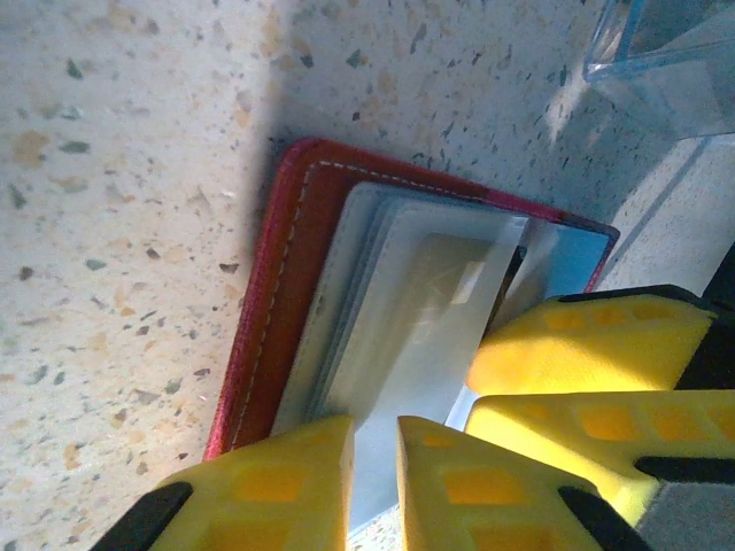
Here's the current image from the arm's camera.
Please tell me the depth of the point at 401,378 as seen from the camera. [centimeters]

Estimated at 10.3 centimeters.

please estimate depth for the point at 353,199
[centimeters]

It's 7.0 centimeters away.

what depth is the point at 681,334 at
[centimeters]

It's about 11.8 centimeters away.

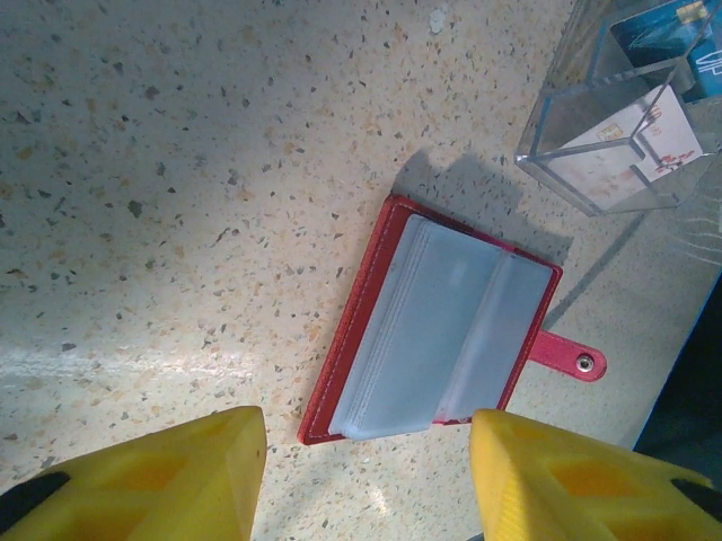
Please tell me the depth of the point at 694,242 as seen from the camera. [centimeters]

Estimated at 46.2 centimeters.

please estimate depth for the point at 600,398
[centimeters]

It's 43.8 centimeters away.

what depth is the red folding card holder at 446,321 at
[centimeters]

It's about 19.4 centimeters away.

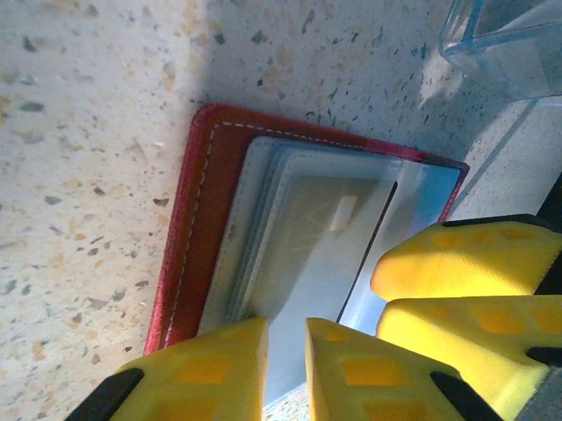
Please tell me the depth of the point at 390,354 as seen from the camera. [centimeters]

Estimated at 6.9 centimeters.

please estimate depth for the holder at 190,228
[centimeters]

It's 6.8 centimeters away.

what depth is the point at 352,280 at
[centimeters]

It's about 12.8 centimeters away.

